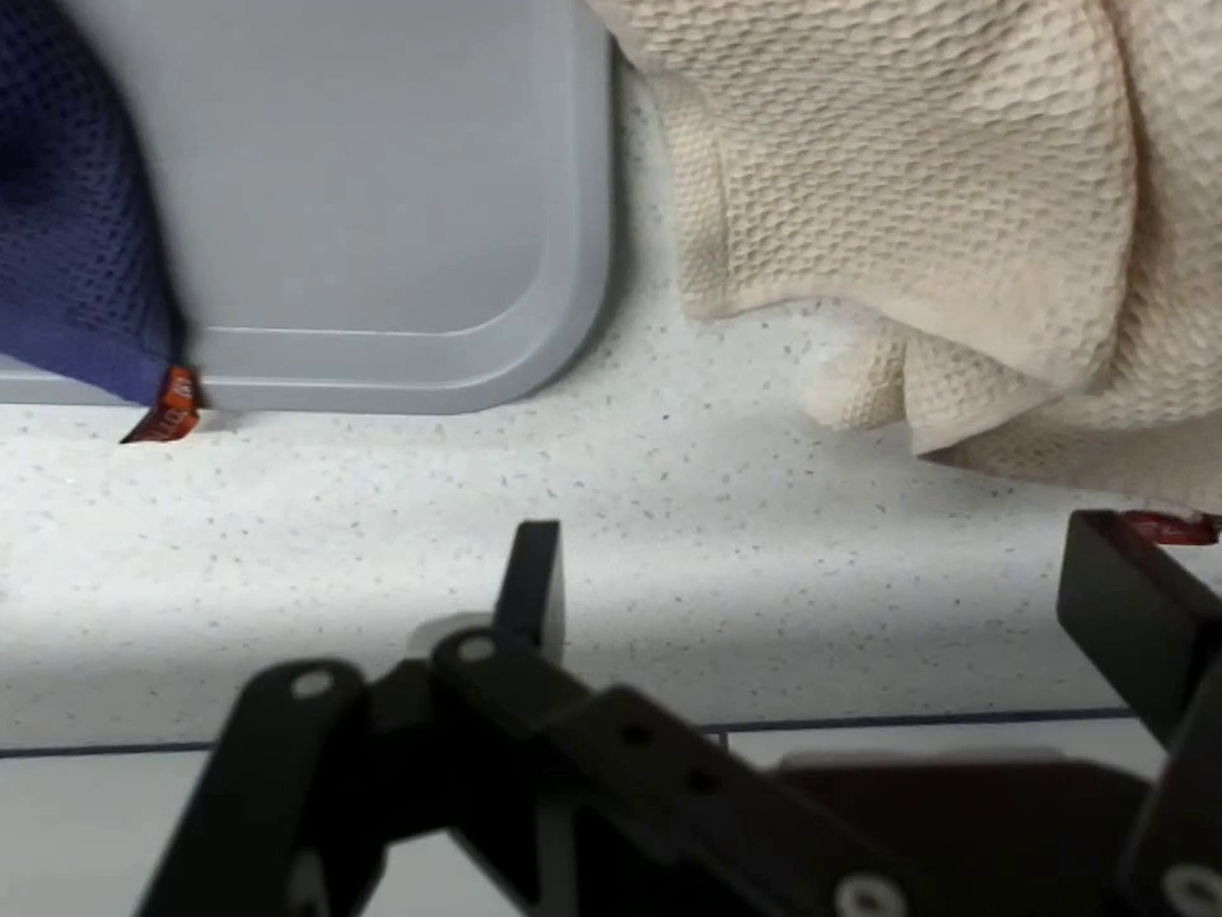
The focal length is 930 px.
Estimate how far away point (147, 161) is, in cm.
26.0
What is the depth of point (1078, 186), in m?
0.205
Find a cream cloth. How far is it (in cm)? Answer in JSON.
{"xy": [962, 191], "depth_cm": 22.3}
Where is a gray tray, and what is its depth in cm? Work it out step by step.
Pixel: (364, 166)
Edge pixels: (159, 206), (610, 206)
Size in pixels = 610 - 159 = 451 px
True size: about 13.1 cm
Distance = focal length * true size / size in pixels = 930 * 13.1 / 451 = 27.0 cm
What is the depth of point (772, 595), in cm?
34.7
